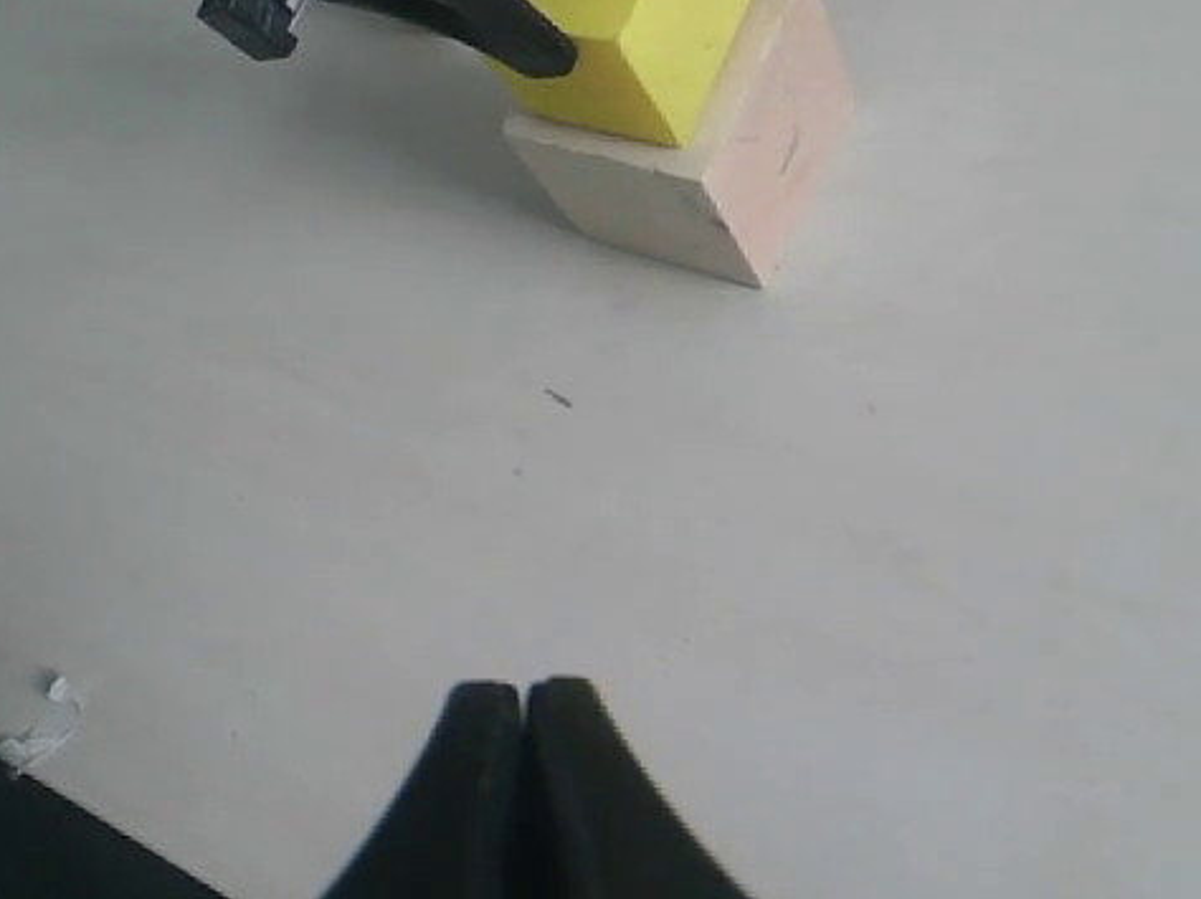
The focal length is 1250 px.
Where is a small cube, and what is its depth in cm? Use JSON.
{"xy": [710, 208], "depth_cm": 40.0}
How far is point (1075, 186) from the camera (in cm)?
41.4
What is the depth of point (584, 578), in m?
0.44
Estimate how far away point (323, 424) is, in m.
0.52
